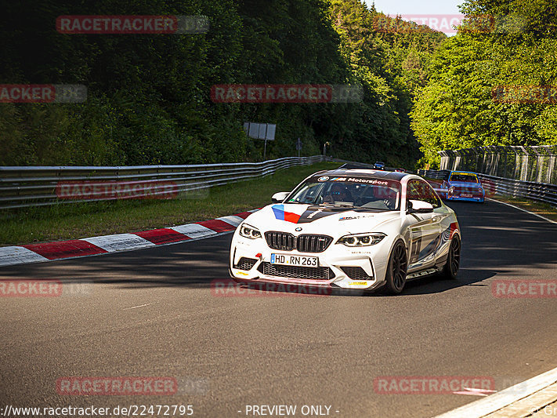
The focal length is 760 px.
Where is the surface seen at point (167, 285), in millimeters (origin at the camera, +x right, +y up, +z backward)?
(-1366, -933, -9409)

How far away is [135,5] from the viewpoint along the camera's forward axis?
31.8 meters

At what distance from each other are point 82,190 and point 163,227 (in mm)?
2771

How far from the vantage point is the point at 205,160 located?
122 ft

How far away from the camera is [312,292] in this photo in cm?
913

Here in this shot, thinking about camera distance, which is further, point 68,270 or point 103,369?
point 68,270

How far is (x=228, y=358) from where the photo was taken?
19.2ft

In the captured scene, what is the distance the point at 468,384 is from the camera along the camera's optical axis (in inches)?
210

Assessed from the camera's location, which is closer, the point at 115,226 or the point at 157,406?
the point at 157,406

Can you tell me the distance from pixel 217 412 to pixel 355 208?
213 inches

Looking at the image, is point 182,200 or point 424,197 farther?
point 182,200

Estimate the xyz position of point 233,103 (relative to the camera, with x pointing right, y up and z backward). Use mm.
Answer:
(-3008, 7005, -50699)

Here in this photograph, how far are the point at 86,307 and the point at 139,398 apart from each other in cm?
319

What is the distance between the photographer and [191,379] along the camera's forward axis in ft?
17.1

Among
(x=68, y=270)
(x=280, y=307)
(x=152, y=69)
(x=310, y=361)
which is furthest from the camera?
(x=152, y=69)

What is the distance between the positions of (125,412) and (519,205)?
3119cm

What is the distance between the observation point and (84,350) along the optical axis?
5965 mm

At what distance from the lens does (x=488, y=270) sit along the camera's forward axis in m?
11.7

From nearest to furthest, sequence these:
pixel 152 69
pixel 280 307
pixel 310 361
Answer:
pixel 310 361, pixel 280 307, pixel 152 69

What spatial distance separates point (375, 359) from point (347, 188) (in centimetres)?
443

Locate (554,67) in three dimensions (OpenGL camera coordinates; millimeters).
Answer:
(17353, 8923, -47906)

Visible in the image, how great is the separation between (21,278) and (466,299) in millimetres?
5405

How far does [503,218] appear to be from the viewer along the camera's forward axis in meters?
24.5
